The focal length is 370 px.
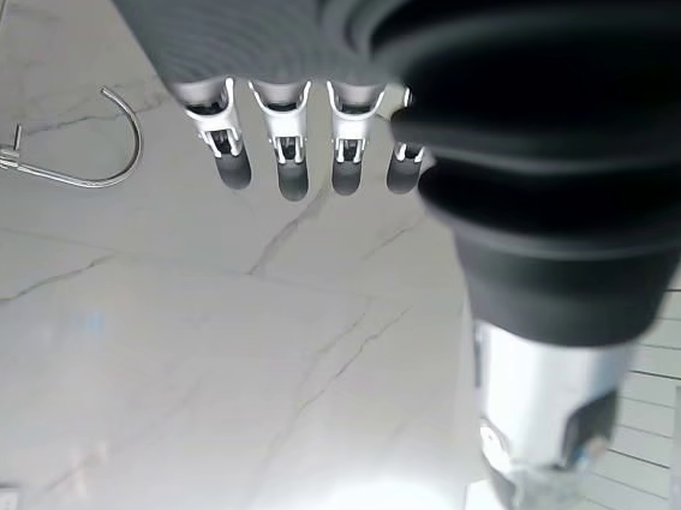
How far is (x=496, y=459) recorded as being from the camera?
0.266ft

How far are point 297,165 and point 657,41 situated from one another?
0.527ft

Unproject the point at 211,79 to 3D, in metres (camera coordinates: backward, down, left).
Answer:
(-0.083, -0.038, 0.028)

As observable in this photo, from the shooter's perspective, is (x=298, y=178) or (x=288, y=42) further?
(x=298, y=178)

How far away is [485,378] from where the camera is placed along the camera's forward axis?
0.08m

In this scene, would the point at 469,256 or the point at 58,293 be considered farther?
the point at 58,293

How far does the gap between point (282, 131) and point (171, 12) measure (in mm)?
106

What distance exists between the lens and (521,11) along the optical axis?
0.148 ft

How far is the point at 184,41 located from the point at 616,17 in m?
0.07

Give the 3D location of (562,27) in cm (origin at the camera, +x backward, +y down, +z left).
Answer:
(-4.5, -2.7, -2.6)

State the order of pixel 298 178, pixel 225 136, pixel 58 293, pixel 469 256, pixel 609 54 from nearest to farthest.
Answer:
pixel 609 54, pixel 469 256, pixel 225 136, pixel 298 178, pixel 58 293

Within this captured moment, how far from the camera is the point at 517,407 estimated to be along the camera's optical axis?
0.07m

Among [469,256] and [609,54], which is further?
[469,256]

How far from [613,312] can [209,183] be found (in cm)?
99.0

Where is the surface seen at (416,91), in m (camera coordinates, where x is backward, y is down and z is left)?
(-0.062, -0.027, -0.012)

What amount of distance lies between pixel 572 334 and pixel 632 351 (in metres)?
0.01

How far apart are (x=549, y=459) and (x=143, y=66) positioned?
1.07 metres

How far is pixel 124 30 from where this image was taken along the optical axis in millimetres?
864

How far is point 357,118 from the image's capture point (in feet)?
0.57

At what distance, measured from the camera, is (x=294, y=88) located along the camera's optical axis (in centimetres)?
14.7

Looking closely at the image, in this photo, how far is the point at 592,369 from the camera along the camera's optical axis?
6.4 centimetres

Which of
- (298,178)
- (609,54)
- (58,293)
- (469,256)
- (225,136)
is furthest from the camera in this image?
(58,293)

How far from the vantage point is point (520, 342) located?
0.07 m
